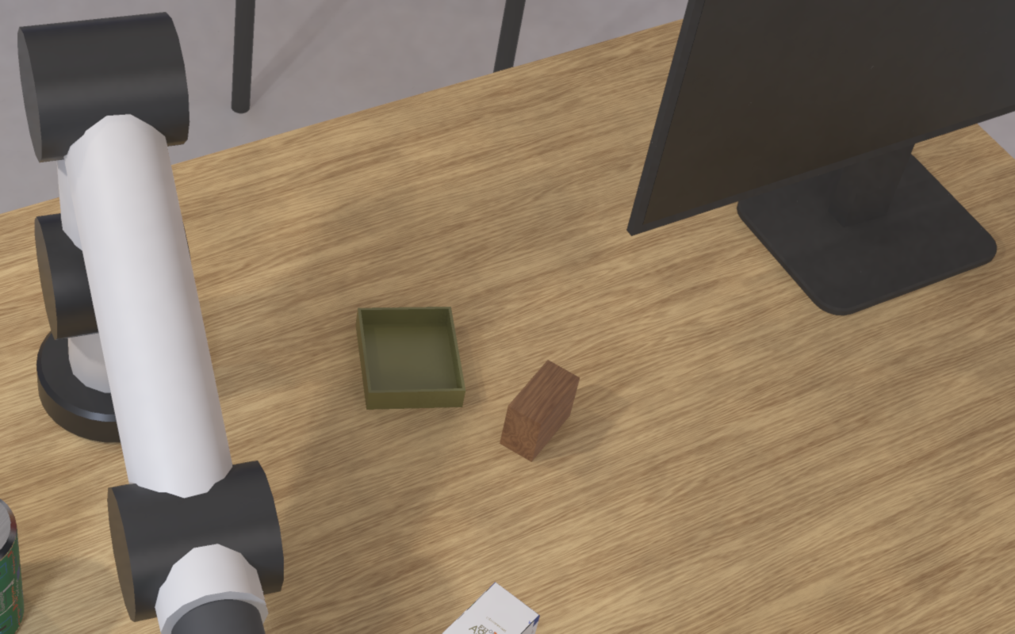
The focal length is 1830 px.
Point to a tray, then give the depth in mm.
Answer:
(409, 357), 1581 mm

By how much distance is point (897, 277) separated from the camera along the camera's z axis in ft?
5.664

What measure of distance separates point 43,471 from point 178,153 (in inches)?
49.80

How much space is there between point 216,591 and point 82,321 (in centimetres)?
26.8

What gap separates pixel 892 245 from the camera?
1.756 meters

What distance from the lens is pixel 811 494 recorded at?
1545 millimetres

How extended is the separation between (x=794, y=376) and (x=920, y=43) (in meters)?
0.312

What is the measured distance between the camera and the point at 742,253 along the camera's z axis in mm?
1733

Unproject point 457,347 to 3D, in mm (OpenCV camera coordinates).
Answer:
(-43, 26, 1571)

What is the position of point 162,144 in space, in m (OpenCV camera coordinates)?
(-0.245, -0.123, 1.301)

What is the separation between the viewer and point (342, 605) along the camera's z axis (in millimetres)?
1404

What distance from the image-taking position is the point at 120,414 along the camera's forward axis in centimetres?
127.6

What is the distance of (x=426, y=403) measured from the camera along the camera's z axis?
1545 mm

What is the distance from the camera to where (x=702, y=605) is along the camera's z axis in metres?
1.453

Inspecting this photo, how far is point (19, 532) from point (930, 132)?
0.890 meters

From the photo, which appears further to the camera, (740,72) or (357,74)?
(357,74)

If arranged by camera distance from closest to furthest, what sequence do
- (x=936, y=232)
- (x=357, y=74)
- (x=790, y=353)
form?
(x=790, y=353) → (x=936, y=232) → (x=357, y=74)

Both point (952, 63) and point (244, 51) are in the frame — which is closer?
point (952, 63)
